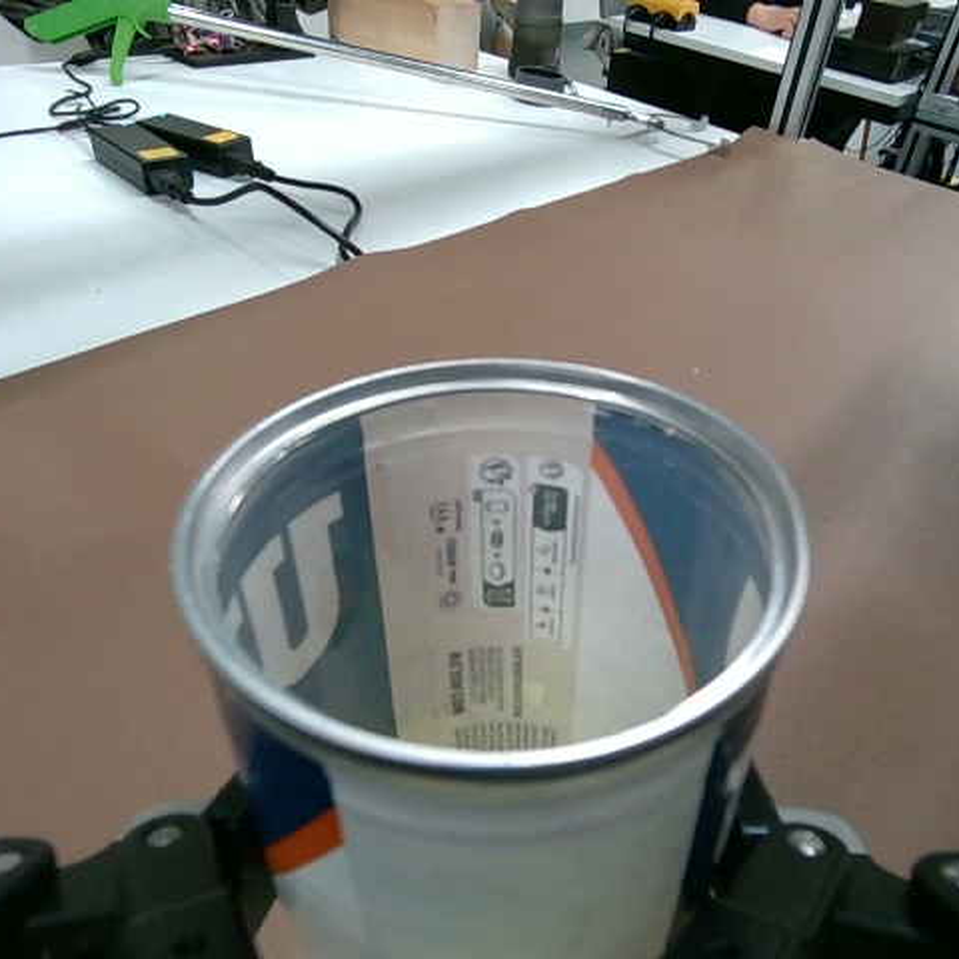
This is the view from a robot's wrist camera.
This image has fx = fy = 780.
### What is the vertical displacement of the can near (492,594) from the gripper axis in the end effector's frame, in centimeters?
up: 3.8 cm

### Which way, and how far, should the hand shift sideways to be centered on the can, in centimeters?
left: 0.4 cm

